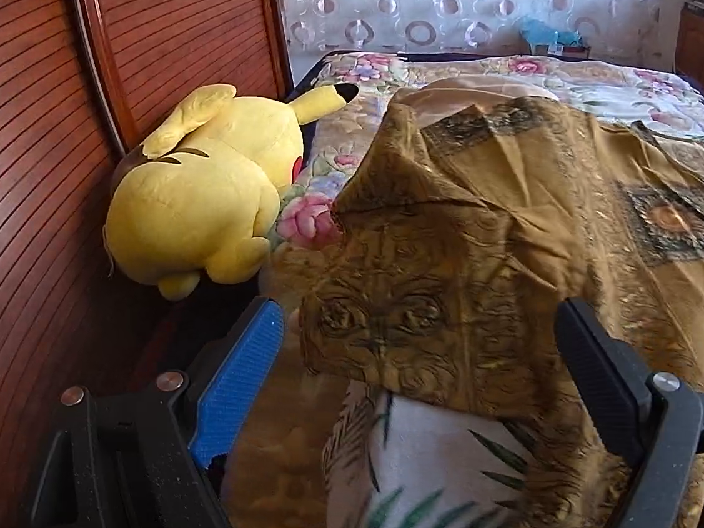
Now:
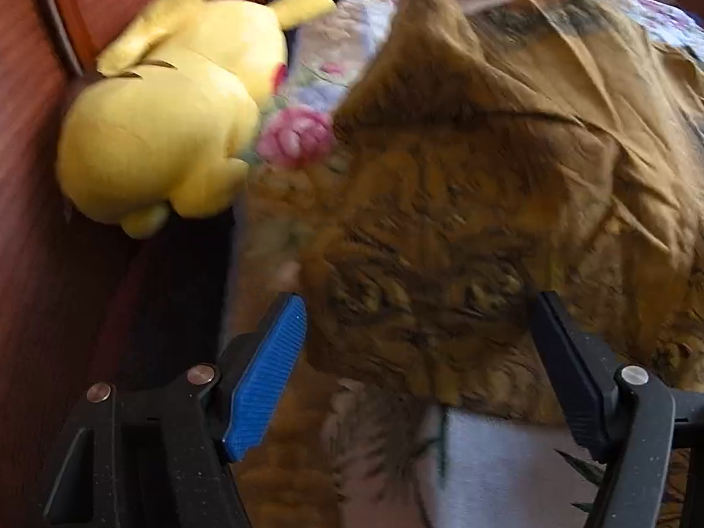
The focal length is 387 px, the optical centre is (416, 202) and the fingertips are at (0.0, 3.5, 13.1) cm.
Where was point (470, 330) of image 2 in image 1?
[407, 342]
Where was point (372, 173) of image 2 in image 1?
[352, 244]
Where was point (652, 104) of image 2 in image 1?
[565, 182]
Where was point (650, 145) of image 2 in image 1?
[552, 214]
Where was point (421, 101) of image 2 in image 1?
[383, 195]
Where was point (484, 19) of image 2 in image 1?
[441, 127]
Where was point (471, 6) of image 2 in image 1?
[435, 117]
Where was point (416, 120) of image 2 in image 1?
[381, 207]
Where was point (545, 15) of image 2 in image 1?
[488, 120]
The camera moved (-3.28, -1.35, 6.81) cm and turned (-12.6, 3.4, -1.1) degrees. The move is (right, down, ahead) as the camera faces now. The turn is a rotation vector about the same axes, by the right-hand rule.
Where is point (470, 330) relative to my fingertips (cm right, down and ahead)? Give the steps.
Same point in image 1: (407, 342)
Lens distortion: small
Corrected for the turn = (407, 342) rotated by (12.6, -3.4, 1.1) degrees = (383, 251)
Disparity in x = 383 - 470 = -87 px
Pixels from centre = 383 - 416 = -33 px
Depth = (focal length × move right - pixels from centre × move ahead) / disparity = (387 × (-3.28) - (-33) × 6.81) / (-87) = (-1269.36 - (-224.73)) / (-87) = -1044.63 / (-87) = 12.0 cm
Right of the camera ≈ 1.7 cm
Down from the camera ≈ 4.2 cm
Offset = (right, down, depth) - fingertips = (1.7, 4.2, 12.0) - (0.0, 3.5, 13.1) = (1.7, 0.7, -1.1) cm
Would the fingertips close on that exact spot? yes
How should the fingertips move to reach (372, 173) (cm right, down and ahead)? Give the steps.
Same point in image 1: (352, 244)
Lens distortion: small
Corrected for the turn = (352, 244) rotated by (12.6, -3.4, 1.1) degrees = (328, 157)
Disparity in x = 328 - 372 = -44 px
Pixels from centre = 328 - 416 = -88 px
Depth = (focal length × move right - pixels from centre × move ahead) / disparity = (387 × (-3.28) - (-88) × 6.81) / (-44) = (-1269.36 - (-599.28)) / (-44) = -670.08 / (-44) = 15.2 cm
Right of the camera = (x - centre x) × depth / focal length = (372 - 416) × 15.2 / 387 = -1.7 cm
Down from the camera = (y - centre y) × depth / focal length = (173 - 202) × 15.2 / 387 = -1.1 cm
Offset = (right, down, depth) - fingertips = (-1.7, -1.1, 15.2) - (0.0, 3.5, 13.1) = (-1.7, -4.6, 2.1) cm
Would the fingertips close on that exact spot? no
